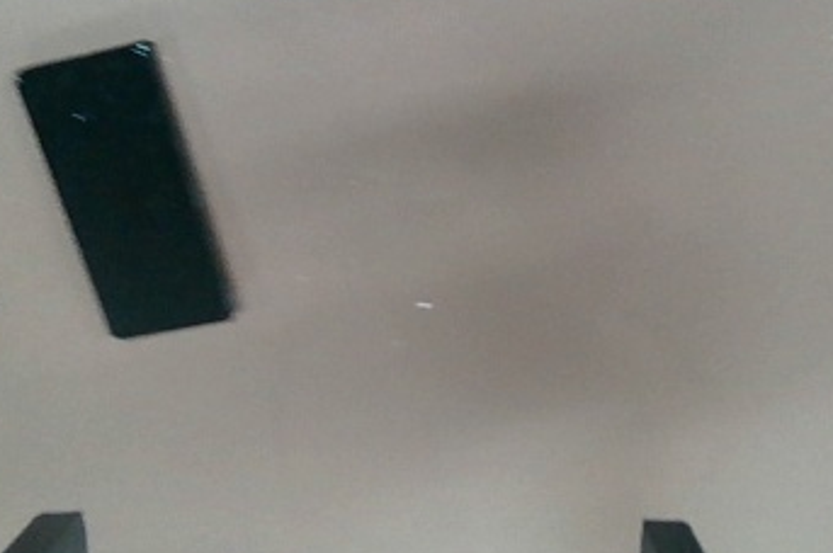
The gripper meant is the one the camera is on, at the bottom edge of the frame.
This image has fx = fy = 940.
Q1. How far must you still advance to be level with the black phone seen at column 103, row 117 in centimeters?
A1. 32.7

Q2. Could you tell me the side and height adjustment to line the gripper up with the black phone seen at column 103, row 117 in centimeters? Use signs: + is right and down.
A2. (-15.6, -6.5)

